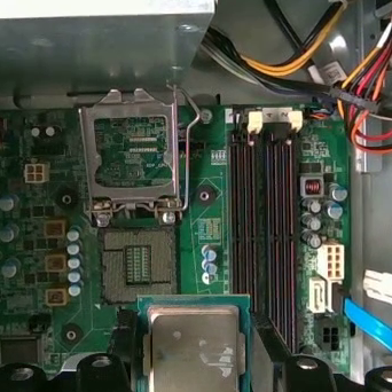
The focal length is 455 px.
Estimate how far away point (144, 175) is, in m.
0.241
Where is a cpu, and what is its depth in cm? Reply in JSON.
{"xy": [194, 351], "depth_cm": 14.7}
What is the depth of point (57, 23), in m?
0.110
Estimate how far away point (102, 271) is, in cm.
24.3
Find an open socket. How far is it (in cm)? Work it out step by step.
Location: (136, 267)
Edges: (102, 267), (177, 262)
Apparent size = sqrt((177 - 102)^2 + (267 - 262)^2) = 75 px
True size ≈ 4.0 cm
Depth = focal length * true size / apparent size = 455 * 4.0 / 75 = 24.3 cm
